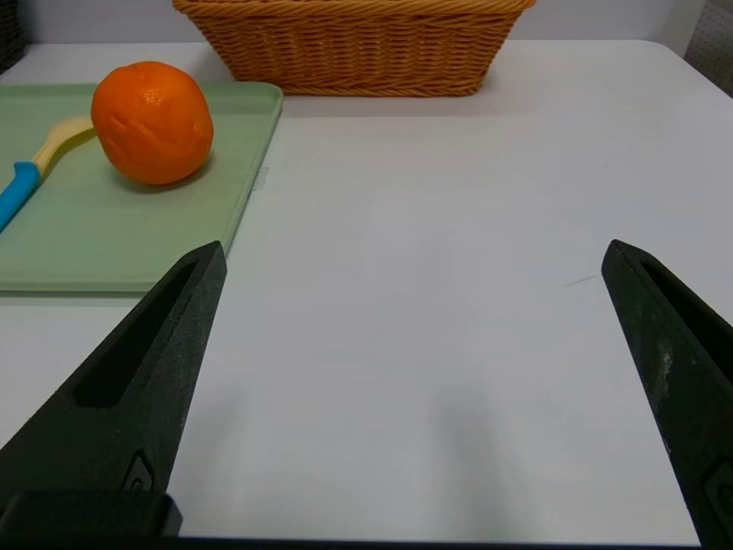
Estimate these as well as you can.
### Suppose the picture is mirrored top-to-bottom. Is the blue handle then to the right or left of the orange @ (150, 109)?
left

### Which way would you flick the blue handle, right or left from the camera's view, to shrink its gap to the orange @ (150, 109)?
right

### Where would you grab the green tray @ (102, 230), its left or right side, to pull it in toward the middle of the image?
right

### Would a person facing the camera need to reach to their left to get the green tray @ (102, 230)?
no

